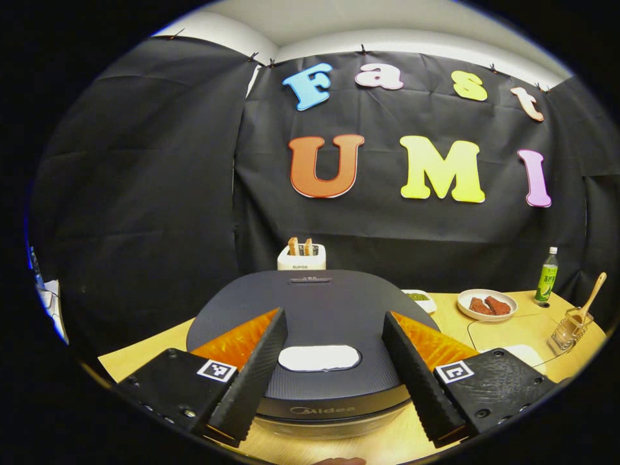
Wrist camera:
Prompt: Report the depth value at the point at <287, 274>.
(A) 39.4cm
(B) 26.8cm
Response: B

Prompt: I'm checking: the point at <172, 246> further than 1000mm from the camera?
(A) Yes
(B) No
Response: B

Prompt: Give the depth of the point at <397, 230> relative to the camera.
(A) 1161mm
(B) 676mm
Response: B

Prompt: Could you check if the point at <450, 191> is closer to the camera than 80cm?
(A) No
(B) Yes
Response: B

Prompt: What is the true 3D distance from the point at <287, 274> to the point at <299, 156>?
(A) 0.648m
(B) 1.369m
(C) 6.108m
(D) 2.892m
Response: A

